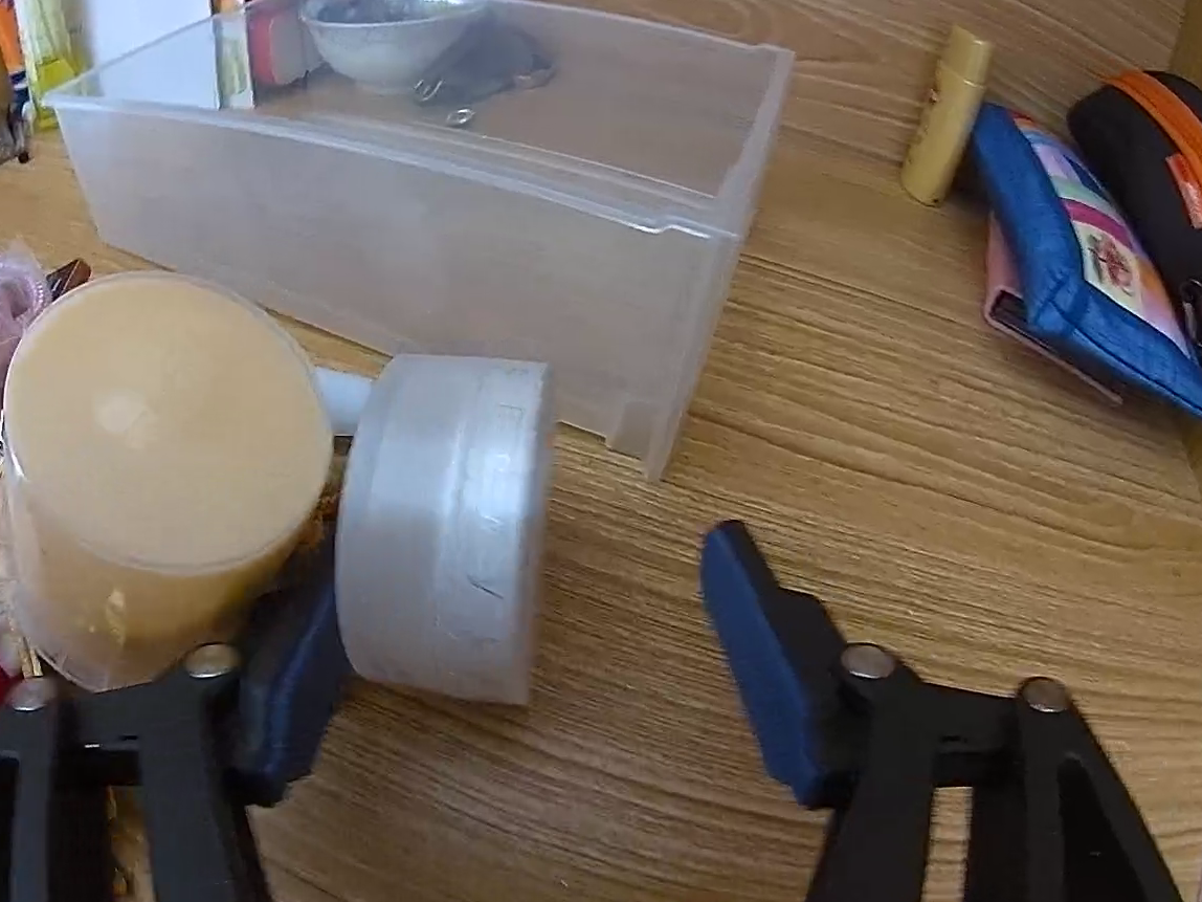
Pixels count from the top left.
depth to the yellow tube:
0.266 meters
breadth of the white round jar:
0.030 meters
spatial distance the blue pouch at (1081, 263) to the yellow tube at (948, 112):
0.135 meters
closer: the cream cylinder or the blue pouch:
the cream cylinder
